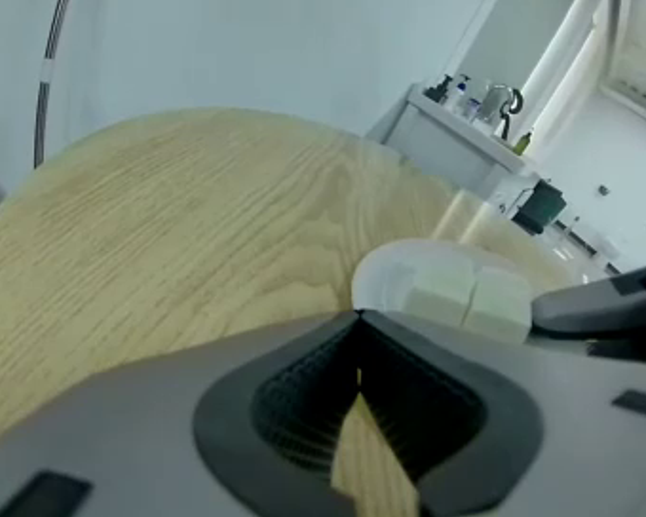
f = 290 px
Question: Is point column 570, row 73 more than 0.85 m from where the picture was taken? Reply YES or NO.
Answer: YES

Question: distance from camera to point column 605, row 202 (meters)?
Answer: approximately 3.06 m

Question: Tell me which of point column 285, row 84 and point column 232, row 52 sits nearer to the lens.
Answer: point column 232, row 52

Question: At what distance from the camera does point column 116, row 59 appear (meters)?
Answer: approximately 0.45 m

